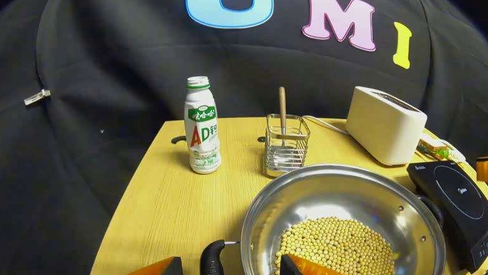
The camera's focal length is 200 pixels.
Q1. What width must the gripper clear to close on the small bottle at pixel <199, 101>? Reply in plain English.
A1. I'd put it at 0.058 m.

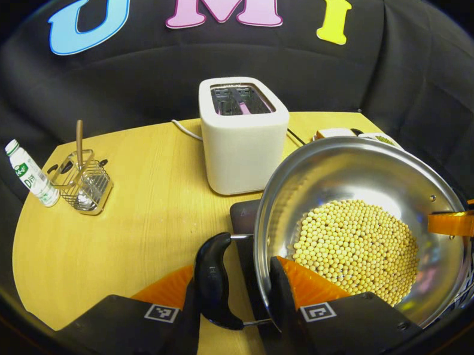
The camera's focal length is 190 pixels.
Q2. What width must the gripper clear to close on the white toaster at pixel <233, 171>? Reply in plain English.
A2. I'd put it at 0.115 m.

